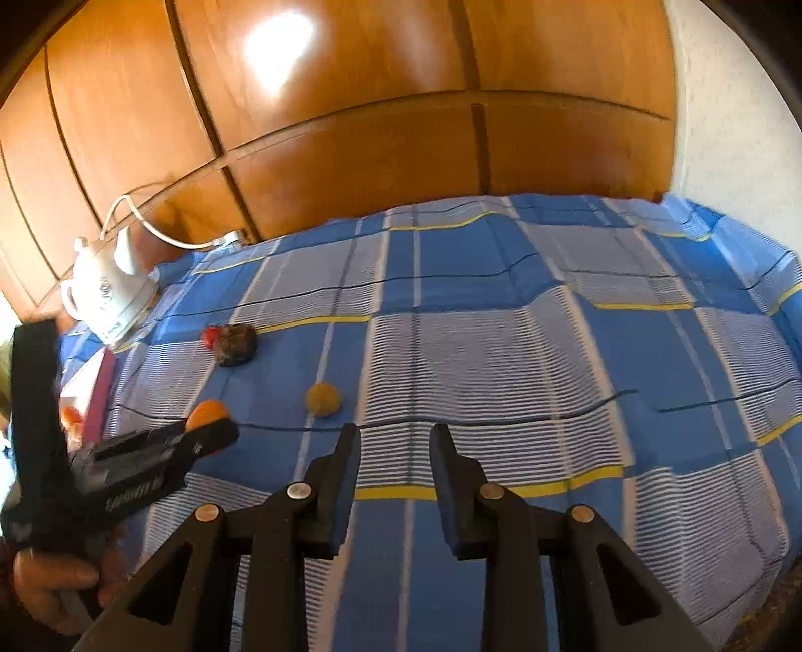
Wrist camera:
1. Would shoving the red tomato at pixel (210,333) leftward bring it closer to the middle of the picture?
No.
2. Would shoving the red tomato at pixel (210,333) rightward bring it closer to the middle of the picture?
Yes.
